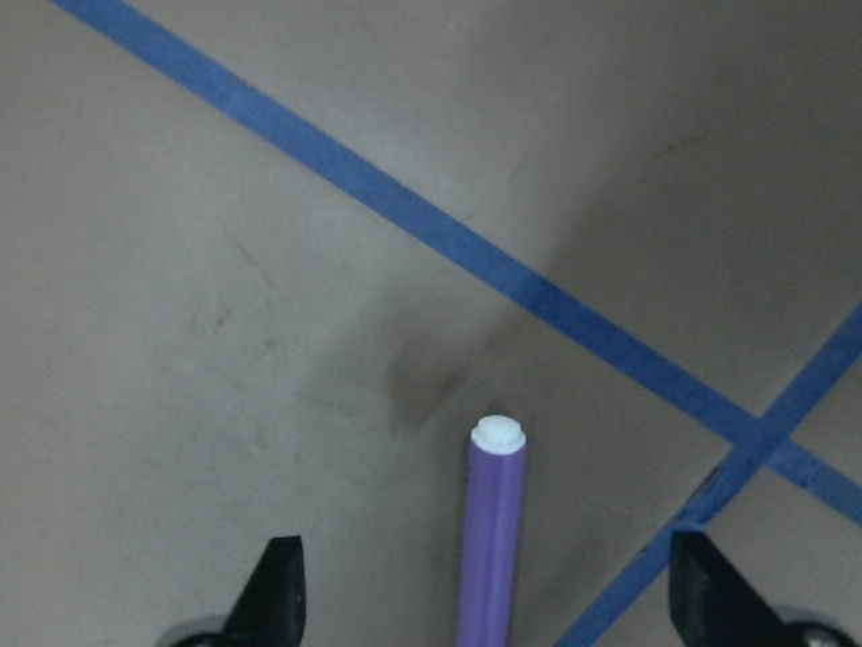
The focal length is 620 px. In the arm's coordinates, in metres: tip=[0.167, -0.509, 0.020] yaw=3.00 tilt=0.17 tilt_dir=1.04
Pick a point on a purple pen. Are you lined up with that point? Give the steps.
Purple pen: pixel (499, 441)
Going straight down, the gripper lands at: (482, 508)
Error right in the picture ≈ 0.004 m
Error up in the picture ≈ 0.022 m
Picture right, in the arm's axes = (cos(yaw), sin(yaw)) = (cos(3.00), sin(3.00)) = (-0.990, 0.141)
Picture up, in the arm's axes = (-sin(yaw), cos(yaw)) = (-0.141, -0.990)
Move = error right × picture right + error up × picture up = 0.004 × (-0.990, 0.141) + 0.022 × (-0.141, -0.990) = (-0.007, -0.021) m
New position = tip + move = (0.167, -0.509) + (-0.007, -0.021) = (0.160, -0.530) m
Distance to move = √((-0.007)² + (-0.021)²) = 0.022 m
Lined up (within 0.02 m)? 0.022 ≥ 0.02, so no
